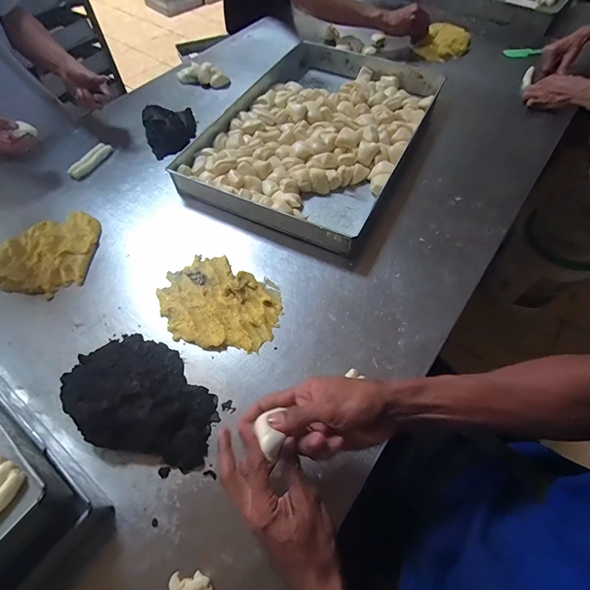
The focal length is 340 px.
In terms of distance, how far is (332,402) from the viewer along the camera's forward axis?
0.324 meters

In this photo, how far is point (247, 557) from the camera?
38.8cm

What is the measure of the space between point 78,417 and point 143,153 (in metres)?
0.618

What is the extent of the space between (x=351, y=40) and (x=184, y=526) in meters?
1.266

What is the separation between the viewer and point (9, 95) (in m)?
0.789

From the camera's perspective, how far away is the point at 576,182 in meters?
1.020

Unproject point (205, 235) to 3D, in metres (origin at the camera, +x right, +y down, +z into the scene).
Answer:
(-0.177, -0.117, 0.663)

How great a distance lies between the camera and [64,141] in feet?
2.677

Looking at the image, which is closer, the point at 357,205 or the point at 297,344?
the point at 297,344

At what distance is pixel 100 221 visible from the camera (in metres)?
0.673

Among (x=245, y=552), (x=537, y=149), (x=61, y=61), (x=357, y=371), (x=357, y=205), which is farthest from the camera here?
(x=537, y=149)

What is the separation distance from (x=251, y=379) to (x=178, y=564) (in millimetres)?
227

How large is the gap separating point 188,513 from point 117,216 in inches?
22.01

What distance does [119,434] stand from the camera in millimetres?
430

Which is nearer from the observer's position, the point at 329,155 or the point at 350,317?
the point at 350,317

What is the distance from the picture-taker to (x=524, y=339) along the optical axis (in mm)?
1614

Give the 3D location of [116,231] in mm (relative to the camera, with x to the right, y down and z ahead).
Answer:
(-353, -124, 662)

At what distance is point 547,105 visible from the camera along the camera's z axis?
80.7 cm

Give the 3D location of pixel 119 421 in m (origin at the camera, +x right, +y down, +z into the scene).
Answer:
(-0.221, 0.159, 0.423)

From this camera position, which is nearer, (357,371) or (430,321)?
(357,371)

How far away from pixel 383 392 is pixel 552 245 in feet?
4.233

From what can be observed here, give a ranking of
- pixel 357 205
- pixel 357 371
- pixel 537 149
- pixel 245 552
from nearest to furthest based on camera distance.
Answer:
pixel 245 552
pixel 357 371
pixel 357 205
pixel 537 149

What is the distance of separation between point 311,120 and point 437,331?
578 millimetres
